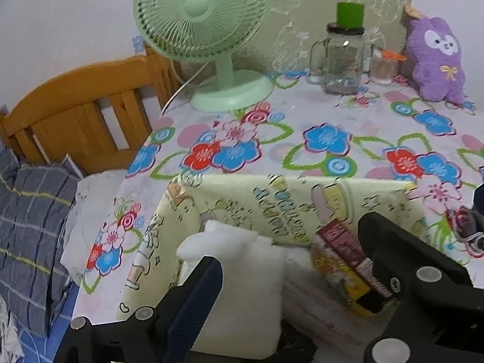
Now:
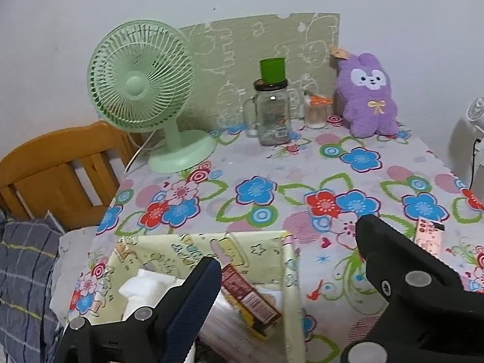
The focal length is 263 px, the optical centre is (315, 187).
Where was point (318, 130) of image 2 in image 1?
[385, 87]
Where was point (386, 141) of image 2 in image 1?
[454, 109]
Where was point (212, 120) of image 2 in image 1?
[266, 62]
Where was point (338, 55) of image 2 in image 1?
[411, 14]
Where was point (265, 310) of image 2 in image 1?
hidden
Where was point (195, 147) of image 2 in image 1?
[248, 87]
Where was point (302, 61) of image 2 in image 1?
[373, 13]
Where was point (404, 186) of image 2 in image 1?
[480, 157]
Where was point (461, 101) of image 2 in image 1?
out of view
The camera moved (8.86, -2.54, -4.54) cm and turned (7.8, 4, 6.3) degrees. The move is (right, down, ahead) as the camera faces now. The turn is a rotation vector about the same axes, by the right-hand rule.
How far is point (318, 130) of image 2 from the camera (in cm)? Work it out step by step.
Same point in image 1: (385, 87)
Lens distortion: too large to triangulate
Depth by eye: about 62.6 cm
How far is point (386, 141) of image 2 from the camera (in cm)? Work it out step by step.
Same point in image 1: (454, 109)
Lens distortion: too large to triangulate
Depth by eye: about 58.4 cm
